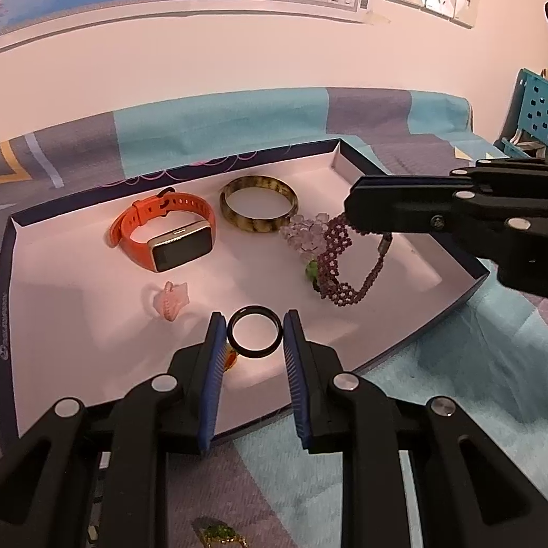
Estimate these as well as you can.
| the orange watch near (177, 247) width | 6.9cm |
| depth at the orange watch near (177, 247) | 19.9cm |
